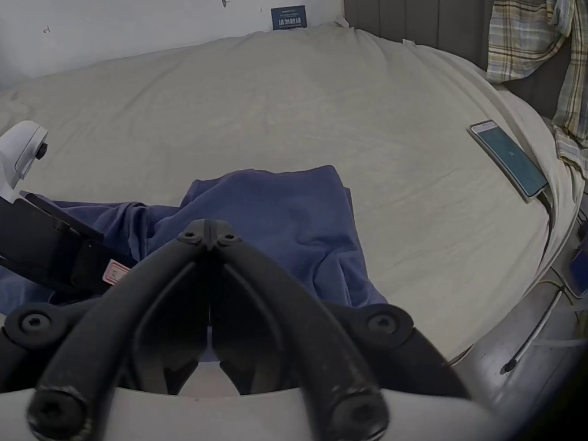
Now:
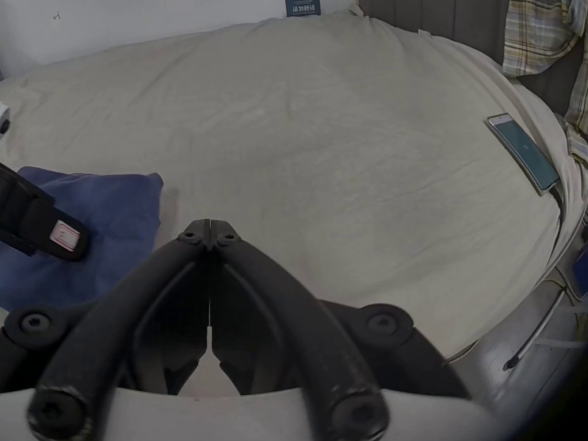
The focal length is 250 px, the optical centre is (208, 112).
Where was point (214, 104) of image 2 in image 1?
[193, 120]
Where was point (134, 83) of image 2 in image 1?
[118, 98]
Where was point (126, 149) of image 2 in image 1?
[106, 164]
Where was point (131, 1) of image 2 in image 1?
[120, 16]
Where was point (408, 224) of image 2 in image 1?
[381, 238]
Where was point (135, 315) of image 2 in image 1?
on the gripper
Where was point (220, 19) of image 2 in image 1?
[207, 33]
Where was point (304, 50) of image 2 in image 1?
[286, 63]
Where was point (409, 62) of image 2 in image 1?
[390, 73]
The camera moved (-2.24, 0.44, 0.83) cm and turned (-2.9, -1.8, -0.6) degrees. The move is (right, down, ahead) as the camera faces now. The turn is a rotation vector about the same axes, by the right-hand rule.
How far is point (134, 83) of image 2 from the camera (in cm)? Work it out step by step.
Match in image 1: (118, 98)
Lens distortion: small
With the camera's turn undone = (118, 98) rotated by (2.9, 1.8, 0.6) degrees = (127, 85)
Shift in x = 127 - 134 = -7 px, too small to triangulate
Estimated depth ≈ 60.0 cm
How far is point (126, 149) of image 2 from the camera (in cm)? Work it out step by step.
Match in image 1: (106, 164)
Lens distortion: too large to triangulate
Estimated depth ≈ 36.8 cm
